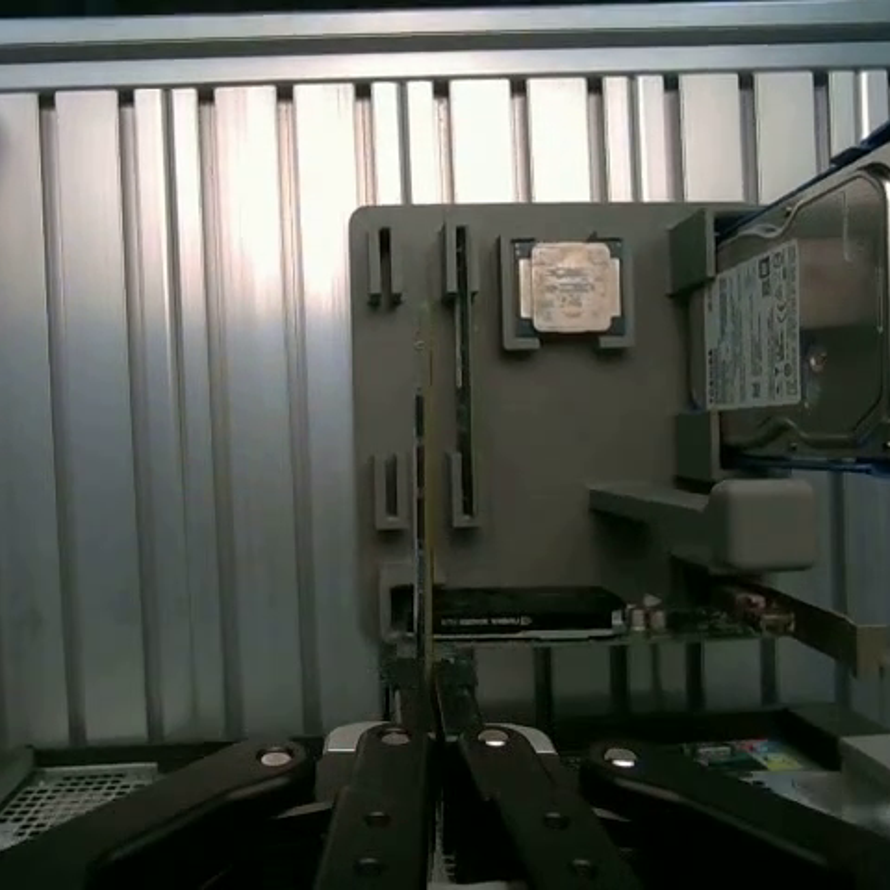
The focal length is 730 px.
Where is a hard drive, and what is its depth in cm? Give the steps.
Pixel: (829, 316)
Edge pixels: (829, 174), (832, 463)
Size in pixels = sqrt((832 - 829)^2 + (463 - 174)^2) = 289 px
True size: about 10.3 cm
Distance from the camera = focal length * true size / size in pixels = 730 * 10.3 / 289 = 26.0 cm
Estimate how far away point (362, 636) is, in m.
0.37
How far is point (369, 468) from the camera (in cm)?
36.5
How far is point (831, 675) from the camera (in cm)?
38.0
